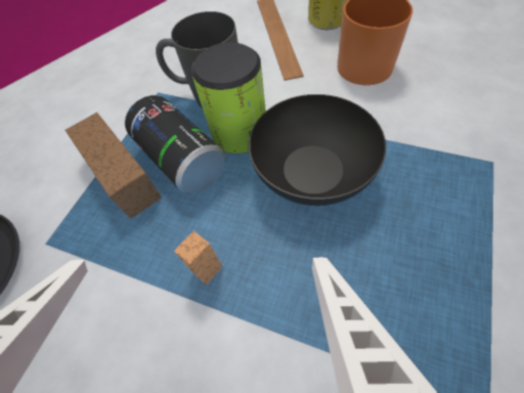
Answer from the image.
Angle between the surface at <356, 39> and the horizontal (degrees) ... 90
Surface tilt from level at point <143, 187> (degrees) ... 90
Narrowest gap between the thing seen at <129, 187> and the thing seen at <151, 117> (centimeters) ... 1.3
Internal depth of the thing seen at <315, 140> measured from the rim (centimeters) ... 5.0
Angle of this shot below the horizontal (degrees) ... 59
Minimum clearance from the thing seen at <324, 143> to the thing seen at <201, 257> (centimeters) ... 8.3
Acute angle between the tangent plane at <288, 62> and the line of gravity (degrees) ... 90
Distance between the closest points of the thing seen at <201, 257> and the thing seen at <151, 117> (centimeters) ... 7.1
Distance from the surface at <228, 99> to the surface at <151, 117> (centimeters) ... 9.7
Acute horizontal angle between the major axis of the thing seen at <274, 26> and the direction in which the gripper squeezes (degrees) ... 80
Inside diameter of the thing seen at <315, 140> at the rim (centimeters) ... 14.0
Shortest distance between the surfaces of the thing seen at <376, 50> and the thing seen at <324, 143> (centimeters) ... 9.4
